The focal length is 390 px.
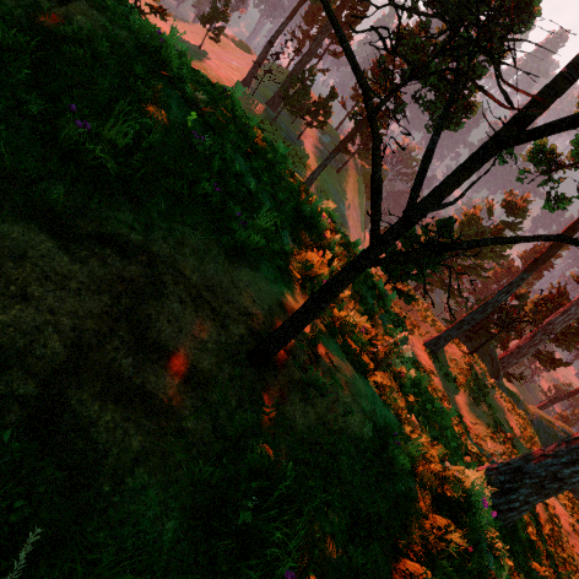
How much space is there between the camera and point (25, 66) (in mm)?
2910

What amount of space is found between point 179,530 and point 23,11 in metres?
4.23

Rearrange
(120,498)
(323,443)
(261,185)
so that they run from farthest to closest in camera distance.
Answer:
(261,185) → (323,443) → (120,498)

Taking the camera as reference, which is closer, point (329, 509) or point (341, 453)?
point (329, 509)

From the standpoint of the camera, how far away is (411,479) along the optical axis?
4159 mm

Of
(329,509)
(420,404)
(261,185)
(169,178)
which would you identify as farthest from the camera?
(420,404)

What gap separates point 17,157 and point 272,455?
2794 millimetres

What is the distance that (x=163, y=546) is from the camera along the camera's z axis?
2.14 m

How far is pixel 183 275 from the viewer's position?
10.7 ft

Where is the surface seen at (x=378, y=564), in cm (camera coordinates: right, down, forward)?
(71, 220, 336)

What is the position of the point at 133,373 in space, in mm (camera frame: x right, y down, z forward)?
(-1003, 529, 2515)

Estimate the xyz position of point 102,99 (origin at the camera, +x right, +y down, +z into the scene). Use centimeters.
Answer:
(-169, -171, 336)

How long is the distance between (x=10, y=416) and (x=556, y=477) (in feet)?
37.9

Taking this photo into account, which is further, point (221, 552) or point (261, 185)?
point (261, 185)

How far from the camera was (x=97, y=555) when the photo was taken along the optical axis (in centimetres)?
183

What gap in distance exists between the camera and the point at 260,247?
4249 millimetres

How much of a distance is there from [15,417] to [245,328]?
5.98 ft

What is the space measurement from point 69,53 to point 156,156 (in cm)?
110

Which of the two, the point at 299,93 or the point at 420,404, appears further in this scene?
the point at 299,93

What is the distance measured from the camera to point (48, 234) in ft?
8.55

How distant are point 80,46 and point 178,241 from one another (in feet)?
6.96

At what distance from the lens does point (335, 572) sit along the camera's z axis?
295 cm

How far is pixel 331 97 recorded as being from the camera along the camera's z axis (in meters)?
37.5
